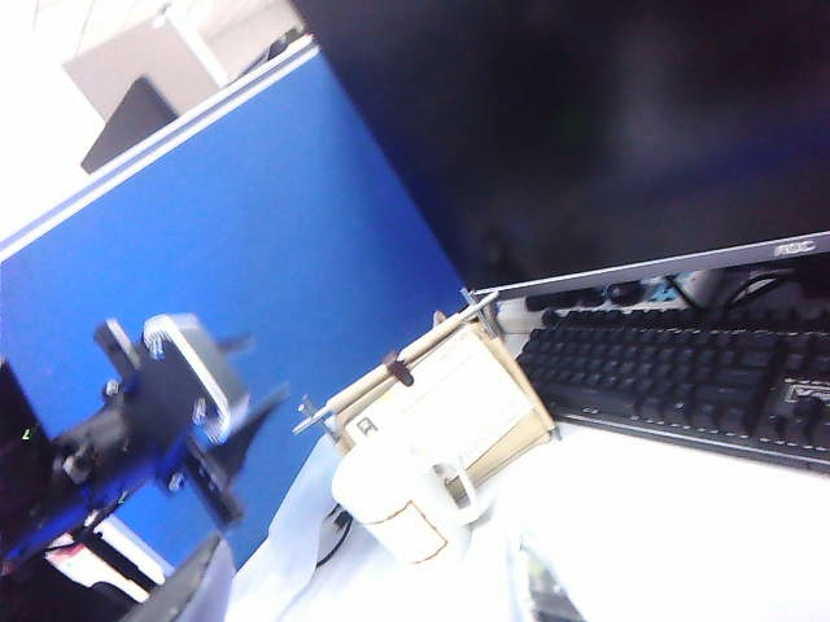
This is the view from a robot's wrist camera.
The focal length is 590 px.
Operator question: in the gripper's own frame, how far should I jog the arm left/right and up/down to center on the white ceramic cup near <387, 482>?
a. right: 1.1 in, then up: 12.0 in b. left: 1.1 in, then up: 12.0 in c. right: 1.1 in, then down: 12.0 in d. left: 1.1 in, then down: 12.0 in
d.
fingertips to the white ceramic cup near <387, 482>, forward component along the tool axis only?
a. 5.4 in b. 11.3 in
b.
